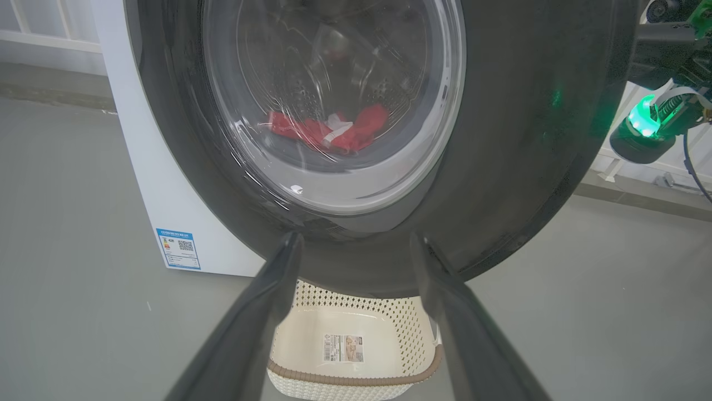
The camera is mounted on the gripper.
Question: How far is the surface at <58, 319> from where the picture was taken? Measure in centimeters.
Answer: ~46.9 centimeters.

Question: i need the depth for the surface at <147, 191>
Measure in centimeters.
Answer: ~46.1 centimeters.

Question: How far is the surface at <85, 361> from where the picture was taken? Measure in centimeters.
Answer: ~43.0 centimeters.

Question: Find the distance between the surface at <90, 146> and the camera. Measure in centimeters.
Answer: ~87.1 centimeters.

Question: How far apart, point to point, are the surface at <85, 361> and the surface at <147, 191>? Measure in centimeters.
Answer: ~30.5 centimeters.

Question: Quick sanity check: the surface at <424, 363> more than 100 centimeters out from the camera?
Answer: No.

